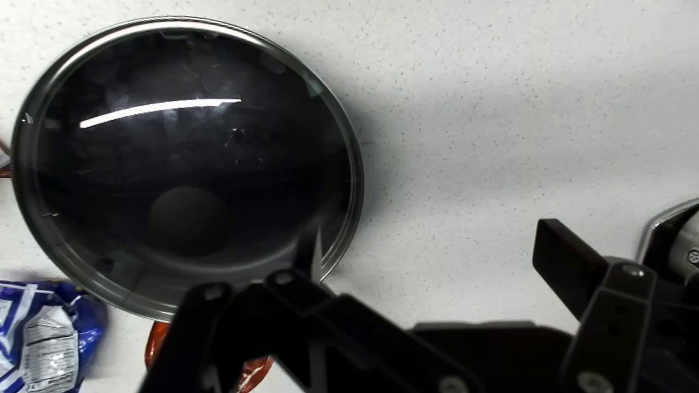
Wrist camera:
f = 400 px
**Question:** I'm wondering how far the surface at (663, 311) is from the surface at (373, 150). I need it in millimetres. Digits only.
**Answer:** 330

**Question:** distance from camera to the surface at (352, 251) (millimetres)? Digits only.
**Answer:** 465

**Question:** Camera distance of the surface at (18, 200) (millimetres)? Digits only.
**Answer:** 319

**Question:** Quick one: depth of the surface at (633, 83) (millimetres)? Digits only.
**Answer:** 442

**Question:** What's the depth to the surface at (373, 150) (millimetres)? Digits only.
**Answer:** 421

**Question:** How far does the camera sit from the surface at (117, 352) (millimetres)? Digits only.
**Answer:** 462

